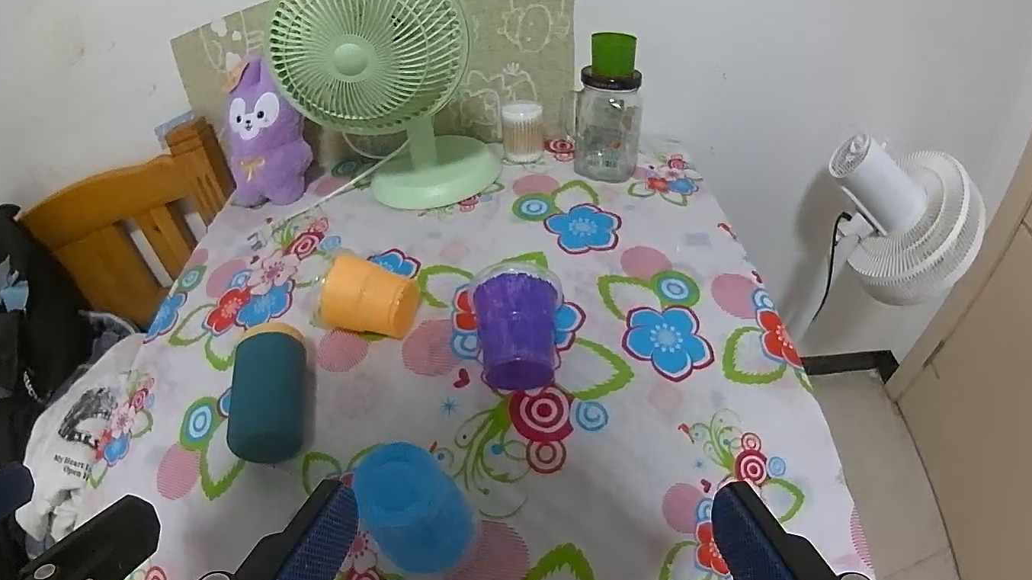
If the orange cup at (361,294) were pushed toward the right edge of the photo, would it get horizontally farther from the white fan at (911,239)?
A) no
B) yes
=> A)
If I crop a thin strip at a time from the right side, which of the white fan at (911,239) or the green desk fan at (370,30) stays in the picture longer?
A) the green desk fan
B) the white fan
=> A)
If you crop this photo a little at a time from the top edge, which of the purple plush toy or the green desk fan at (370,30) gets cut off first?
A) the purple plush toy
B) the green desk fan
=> B)
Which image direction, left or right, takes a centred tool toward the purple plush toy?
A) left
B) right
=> A)
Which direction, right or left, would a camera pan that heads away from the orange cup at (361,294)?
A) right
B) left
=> A)
